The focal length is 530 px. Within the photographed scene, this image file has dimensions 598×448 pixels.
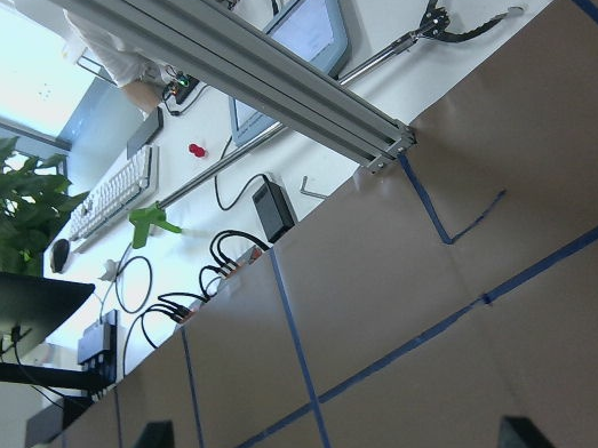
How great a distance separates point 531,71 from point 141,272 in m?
0.92

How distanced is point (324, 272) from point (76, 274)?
3.350 ft

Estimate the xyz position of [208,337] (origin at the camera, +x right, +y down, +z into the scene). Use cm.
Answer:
(-14.3, 18.0, 83.7)

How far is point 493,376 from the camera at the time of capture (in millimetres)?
500

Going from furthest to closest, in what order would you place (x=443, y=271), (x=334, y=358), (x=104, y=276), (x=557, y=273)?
(x=104, y=276), (x=334, y=358), (x=443, y=271), (x=557, y=273)

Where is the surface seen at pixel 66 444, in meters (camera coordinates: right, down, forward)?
(-0.492, 0.467, 1.109)

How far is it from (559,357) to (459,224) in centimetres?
16.7

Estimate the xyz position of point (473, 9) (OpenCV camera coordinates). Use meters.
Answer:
(0.234, -0.287, 0.721)

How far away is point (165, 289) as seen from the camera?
3.634 ft

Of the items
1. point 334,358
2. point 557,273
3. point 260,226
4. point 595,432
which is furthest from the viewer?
point 260,226

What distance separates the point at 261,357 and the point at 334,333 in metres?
0.14

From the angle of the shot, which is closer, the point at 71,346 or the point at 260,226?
the point at 260,226

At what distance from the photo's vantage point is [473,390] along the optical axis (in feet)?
1.67

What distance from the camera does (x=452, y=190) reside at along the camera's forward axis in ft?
1.92

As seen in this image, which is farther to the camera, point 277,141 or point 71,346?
point 71,346

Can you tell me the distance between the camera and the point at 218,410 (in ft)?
2.54

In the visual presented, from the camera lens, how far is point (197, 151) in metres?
1.12

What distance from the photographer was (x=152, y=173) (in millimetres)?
1258

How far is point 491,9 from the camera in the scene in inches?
27.62

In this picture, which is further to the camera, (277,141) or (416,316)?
(277,141)

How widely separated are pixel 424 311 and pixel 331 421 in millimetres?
177

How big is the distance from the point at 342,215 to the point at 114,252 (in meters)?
0.82

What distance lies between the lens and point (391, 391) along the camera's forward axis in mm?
575
